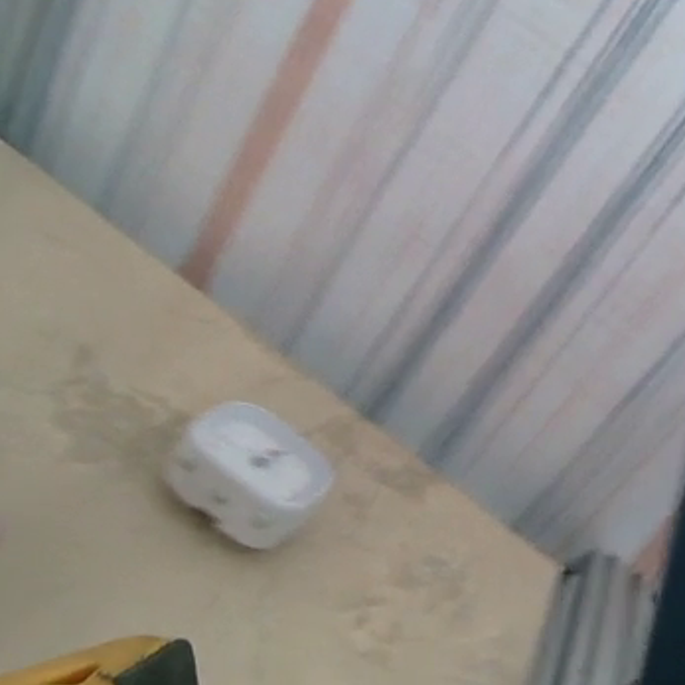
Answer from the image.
- how much distance between gripper fingers and the small white box at pixel <249, 474>
- 404 mm
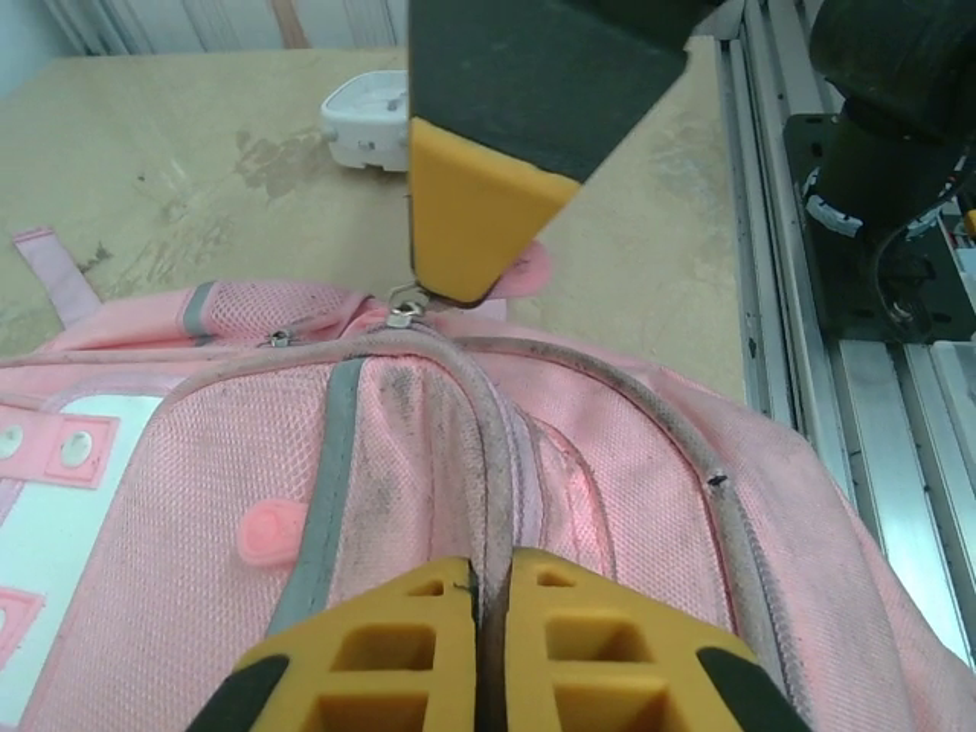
- how much distance between gripper fingers and the backpack at pixel <610, 458>
- 69 mm
